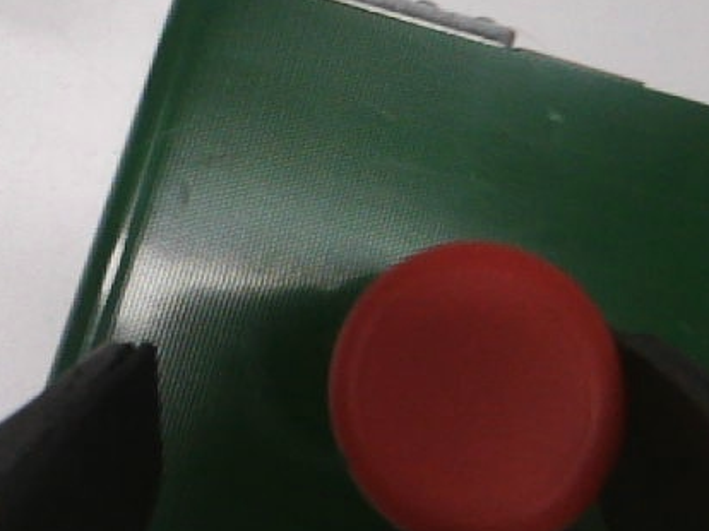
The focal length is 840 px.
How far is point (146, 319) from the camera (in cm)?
18.0
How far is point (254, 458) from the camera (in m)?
0.18
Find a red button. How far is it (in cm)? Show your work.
Position in the image: (476, 379)
Opposite edges: (329, 398), (622, 398)
Span in pixels = 622 − 329 = 293 px
Real span ≈ 3.7 cm
Distance from the camera = focal length × real span / span in pixels = 840 × 3.7 / 293 = 10.6 cm
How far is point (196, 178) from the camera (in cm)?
18.5
